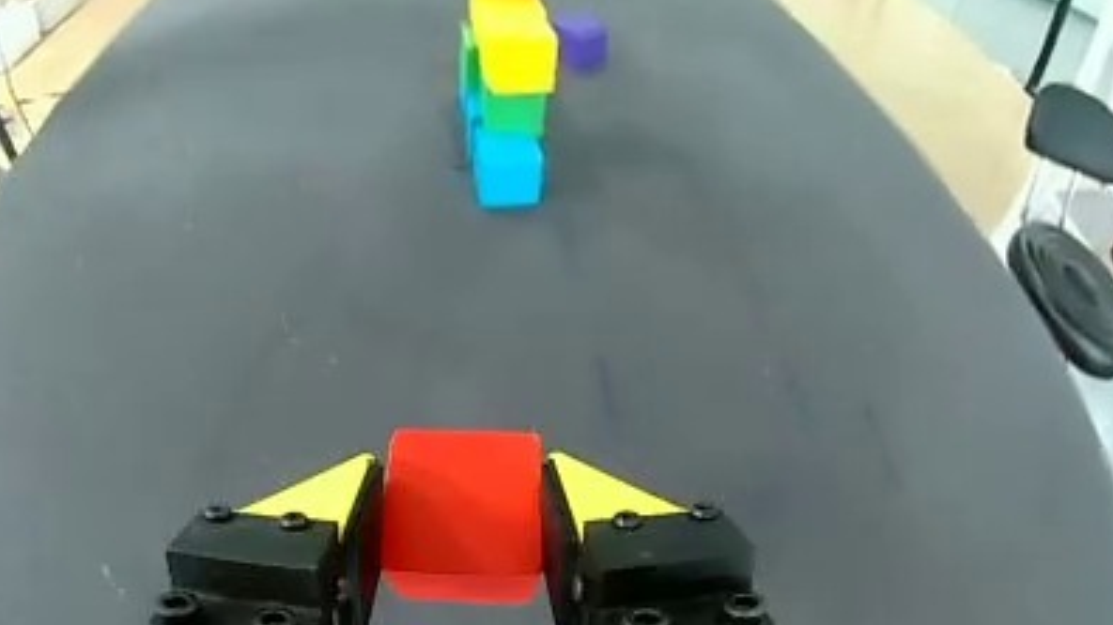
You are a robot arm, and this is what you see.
Q1. Find which of the purple cube at (581, 35) and the yellow cube at (511, 29) lies farther from the camera.
A1. The purple cube.

Q2. Can the hand, opened 5 cm, get around the blue cube at (505, 161)? (Y/N)
A2. Y.

Q3. If I'm looking through this camera, how far away is the blue cube at (505, 161) (centimetres)?
A3. About 29 cm.

Q4. Estimate the real-world distance between the blue cube at (505, 161) and the purple cube at (581, 35). Report lengths in centimetres.
A4. About 16 cm.

